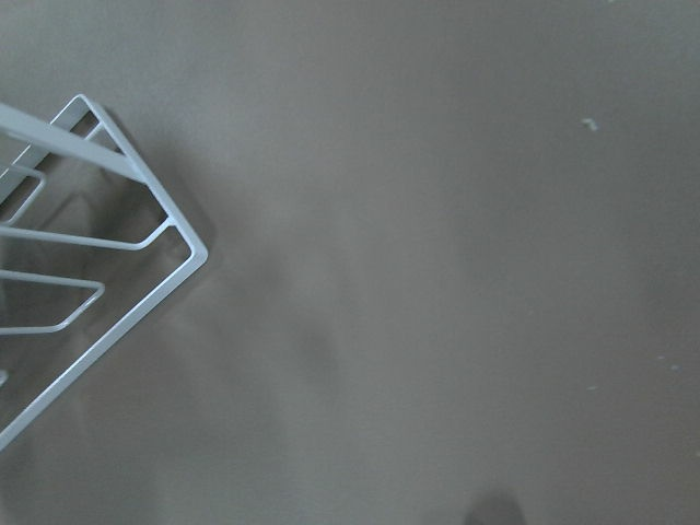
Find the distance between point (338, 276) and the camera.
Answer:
26.8 centimeters
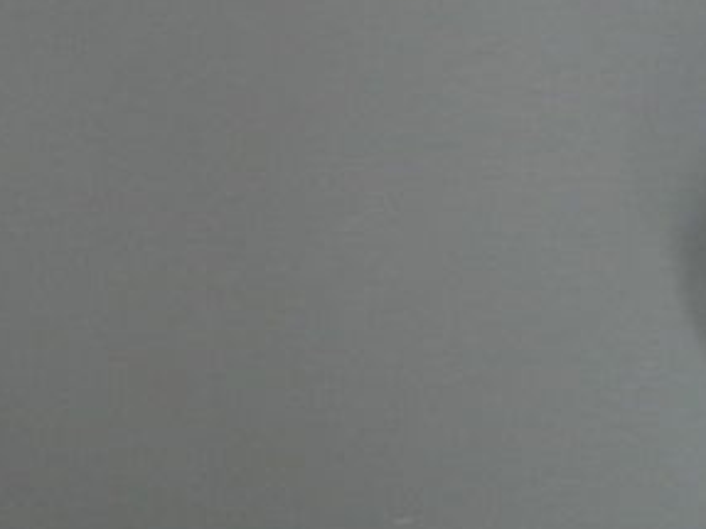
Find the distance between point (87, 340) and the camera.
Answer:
31.8 centimeters
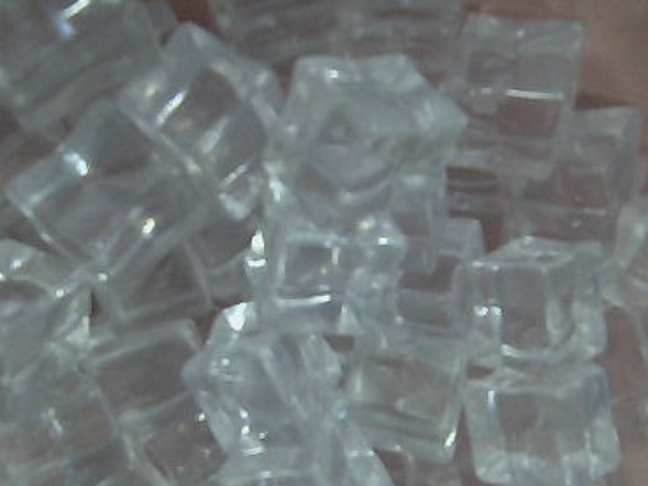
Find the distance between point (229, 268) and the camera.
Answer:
15.4 centimeters
